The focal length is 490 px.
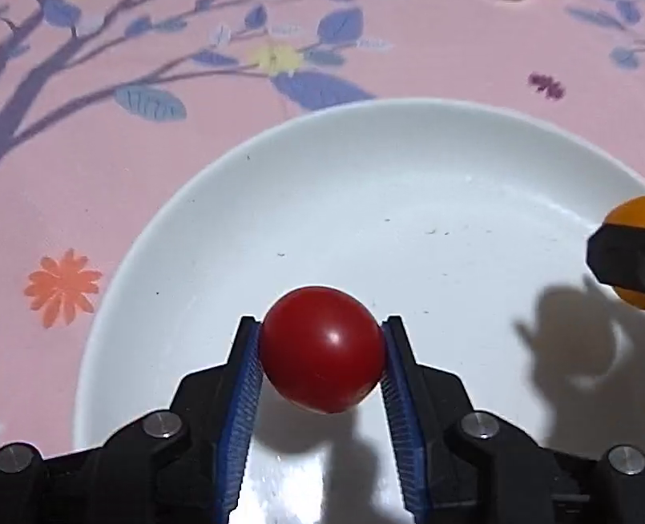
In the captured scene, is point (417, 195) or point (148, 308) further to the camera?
point (417, 195)

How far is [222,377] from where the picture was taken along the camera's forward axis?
94 mm

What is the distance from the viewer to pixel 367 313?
0.379 feet

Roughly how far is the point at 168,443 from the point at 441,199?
0.525ft

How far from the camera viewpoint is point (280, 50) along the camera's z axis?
0.891ft

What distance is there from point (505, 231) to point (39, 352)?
0.194 m

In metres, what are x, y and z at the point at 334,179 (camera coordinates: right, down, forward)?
(0.005, -0.032, 0.192)

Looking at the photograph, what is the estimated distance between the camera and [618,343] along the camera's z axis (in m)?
0.178

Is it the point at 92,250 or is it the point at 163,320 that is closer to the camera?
the point at 163,320

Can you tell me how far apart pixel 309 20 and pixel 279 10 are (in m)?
0.024

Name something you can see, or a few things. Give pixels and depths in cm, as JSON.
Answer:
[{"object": "round white ceramic plate", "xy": [183, 244], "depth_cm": 15.6}, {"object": "round red tomato", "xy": [321, 348], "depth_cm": 10.8}]

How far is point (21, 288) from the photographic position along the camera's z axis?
171mm

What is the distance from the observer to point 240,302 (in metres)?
0.167

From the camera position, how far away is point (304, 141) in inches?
7.30

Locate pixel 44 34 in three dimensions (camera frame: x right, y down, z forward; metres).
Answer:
(-0.186, -0.146, 0.264)

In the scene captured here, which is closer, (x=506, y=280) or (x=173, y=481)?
(x=173, y=481)

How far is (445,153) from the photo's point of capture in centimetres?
20.5
